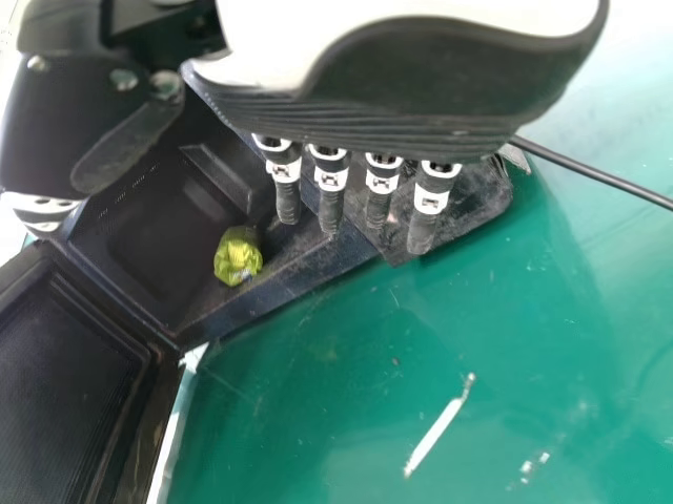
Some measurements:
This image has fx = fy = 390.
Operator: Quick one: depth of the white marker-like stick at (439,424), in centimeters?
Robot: Around 18.3 cm.
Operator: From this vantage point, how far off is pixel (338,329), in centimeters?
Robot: Pixel (338,329) sits about 31.0 cm away.
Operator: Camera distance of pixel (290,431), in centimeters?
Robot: That's 25.5 cm.
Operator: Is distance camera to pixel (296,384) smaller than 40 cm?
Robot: yes
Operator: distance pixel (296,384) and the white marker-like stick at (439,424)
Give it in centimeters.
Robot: Approximately 14.4 cm.
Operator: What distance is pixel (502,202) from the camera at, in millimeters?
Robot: Around 242 mm.
